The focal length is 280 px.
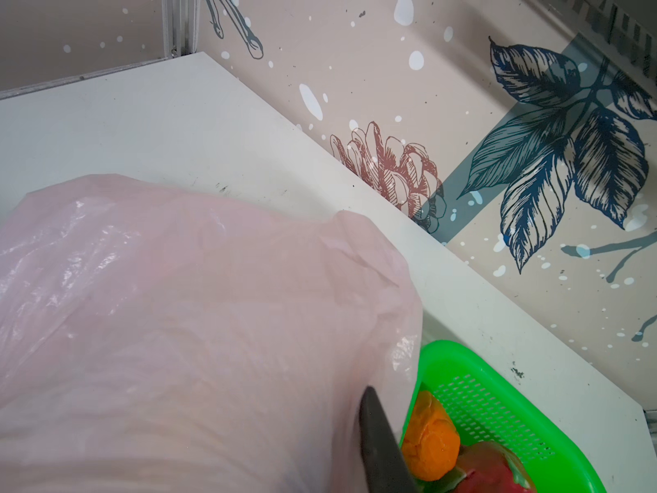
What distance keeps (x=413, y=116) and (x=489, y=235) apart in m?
0.252

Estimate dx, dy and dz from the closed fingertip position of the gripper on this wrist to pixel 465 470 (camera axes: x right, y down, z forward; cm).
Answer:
(13.4, 16.3, 17.9)

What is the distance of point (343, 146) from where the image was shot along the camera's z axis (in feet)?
1.772

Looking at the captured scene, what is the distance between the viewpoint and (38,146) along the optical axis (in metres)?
0.336

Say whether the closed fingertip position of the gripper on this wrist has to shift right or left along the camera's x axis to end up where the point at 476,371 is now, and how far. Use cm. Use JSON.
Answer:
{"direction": "right", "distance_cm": 15.8}

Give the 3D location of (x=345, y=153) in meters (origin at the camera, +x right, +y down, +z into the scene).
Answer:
(0.037, -0.173, 0.544)

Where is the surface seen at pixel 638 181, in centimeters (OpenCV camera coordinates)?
(43.8, -8.6, 35.8)

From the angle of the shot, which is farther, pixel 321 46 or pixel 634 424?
pixel 634 424

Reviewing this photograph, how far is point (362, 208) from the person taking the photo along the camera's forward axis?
19.63 inches

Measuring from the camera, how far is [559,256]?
18.35 inches

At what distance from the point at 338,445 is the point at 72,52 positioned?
0.613 metres

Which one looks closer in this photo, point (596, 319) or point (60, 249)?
point (60, 249)

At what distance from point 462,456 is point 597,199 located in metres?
0.398

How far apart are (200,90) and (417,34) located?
36.3 centimetres

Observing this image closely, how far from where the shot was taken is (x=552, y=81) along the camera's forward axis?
34.5 cm

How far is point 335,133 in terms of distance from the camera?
531 millimetres

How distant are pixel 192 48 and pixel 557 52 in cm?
61.6

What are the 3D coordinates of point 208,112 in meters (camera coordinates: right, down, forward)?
(-0.195, -0.207, 0.467)

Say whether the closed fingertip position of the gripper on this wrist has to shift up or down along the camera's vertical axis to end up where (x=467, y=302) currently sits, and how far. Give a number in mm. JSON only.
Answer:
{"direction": "down", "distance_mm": 46}

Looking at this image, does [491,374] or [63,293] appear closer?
[63,293]

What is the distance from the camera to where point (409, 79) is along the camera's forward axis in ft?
1.390

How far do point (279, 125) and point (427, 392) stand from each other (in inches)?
18.46

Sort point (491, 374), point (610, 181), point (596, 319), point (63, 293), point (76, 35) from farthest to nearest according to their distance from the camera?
point (596, 319)
point (76, 35)
point (610, 181)
point (491, 374)
point (63, 293)

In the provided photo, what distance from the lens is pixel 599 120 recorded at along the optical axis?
1.124 feet

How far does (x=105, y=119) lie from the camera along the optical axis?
386 millimetres

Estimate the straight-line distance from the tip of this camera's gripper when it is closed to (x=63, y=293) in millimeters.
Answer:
230

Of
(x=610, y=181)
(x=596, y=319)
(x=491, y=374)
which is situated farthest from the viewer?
(x=596, y=319)
